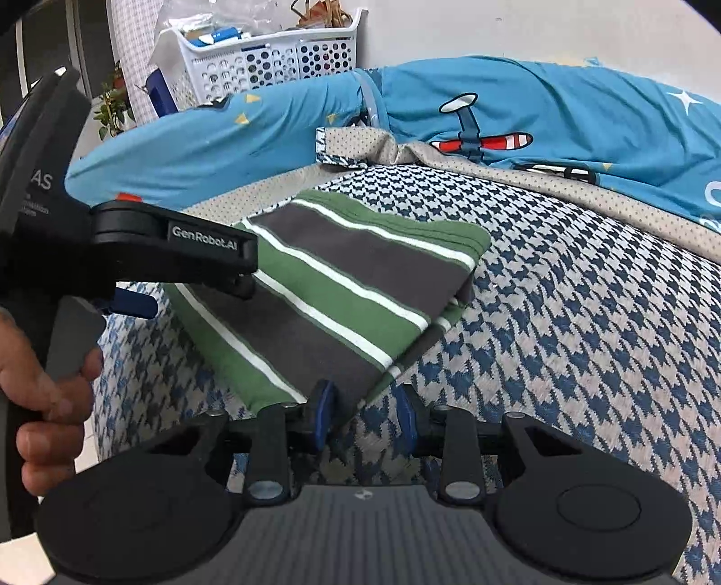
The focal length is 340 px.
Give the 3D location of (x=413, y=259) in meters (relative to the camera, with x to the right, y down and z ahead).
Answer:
(0.032, -0.034, 0.210)

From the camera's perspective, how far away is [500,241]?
0.280m

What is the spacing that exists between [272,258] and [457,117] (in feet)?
1.253

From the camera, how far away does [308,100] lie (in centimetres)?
44.6

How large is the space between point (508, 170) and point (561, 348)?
288 mm

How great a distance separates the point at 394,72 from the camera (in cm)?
47.4

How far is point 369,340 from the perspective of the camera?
0.177 meters

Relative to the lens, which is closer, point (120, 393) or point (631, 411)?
point (631, 411)

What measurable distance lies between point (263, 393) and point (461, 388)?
102 millimetres

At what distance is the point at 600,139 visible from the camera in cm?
28.4

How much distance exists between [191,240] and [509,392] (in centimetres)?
17.1

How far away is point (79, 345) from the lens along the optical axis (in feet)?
0.369

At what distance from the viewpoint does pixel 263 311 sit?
0.204 m

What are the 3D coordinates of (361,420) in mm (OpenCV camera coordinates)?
(-1, 55, 169)

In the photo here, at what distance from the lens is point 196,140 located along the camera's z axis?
36.6cm

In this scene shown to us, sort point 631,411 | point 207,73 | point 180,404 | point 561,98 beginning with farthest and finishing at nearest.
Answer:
point 207,73
point 561,98
point 180,404
point 631,411

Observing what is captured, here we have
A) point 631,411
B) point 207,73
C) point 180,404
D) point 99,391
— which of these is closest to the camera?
point 631,411

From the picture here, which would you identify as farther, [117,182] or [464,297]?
[117,182]

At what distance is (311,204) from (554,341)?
221 mm

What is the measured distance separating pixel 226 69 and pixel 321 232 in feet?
1.450

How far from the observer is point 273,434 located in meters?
0.078

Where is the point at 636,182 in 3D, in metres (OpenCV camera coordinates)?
(0.312, -0.150, 0.267)

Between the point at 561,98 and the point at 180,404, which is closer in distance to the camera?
the point at 180,404
